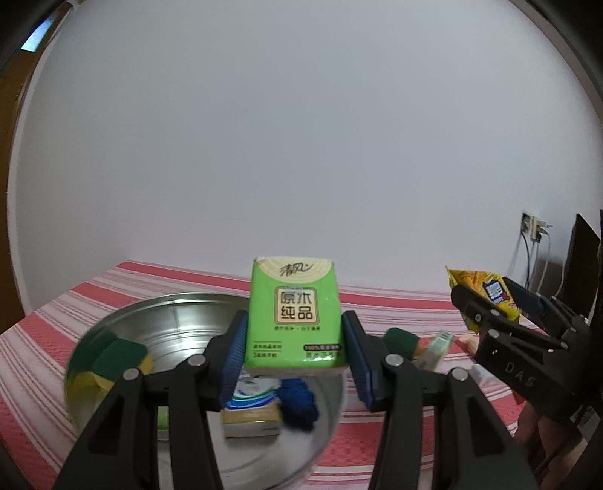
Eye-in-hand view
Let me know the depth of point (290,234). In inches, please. 21.0 inches
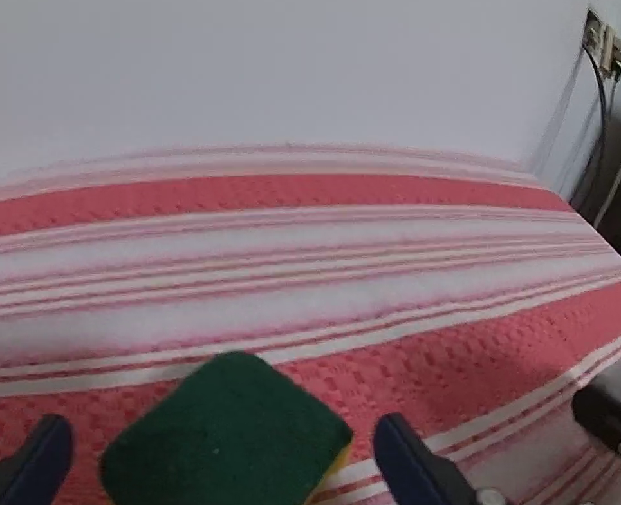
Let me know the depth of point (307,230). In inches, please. 11.9 inches
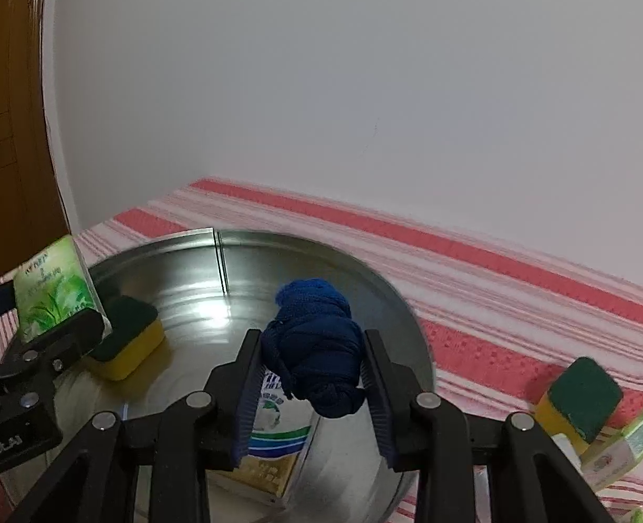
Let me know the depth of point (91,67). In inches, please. 28.5 inches
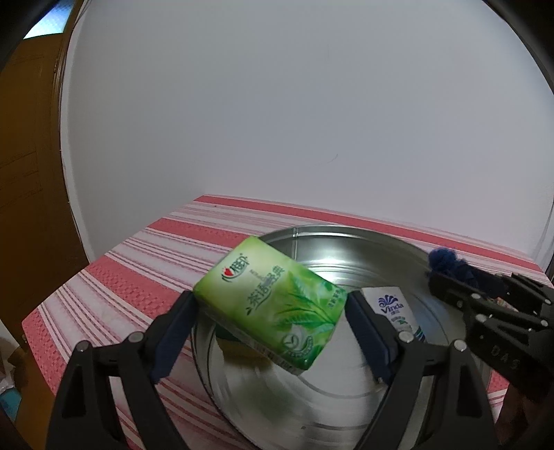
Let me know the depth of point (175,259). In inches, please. 12.8 inches
